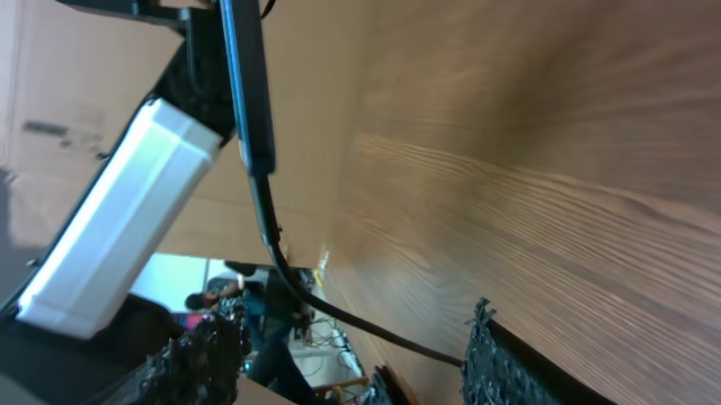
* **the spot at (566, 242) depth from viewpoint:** 33.7cm
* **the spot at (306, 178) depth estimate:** 92.2cm
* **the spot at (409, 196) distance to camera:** 61.5cm
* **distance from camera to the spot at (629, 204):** 29.0cm
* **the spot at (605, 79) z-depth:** 32.2cm
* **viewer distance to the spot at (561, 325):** 32.9cm
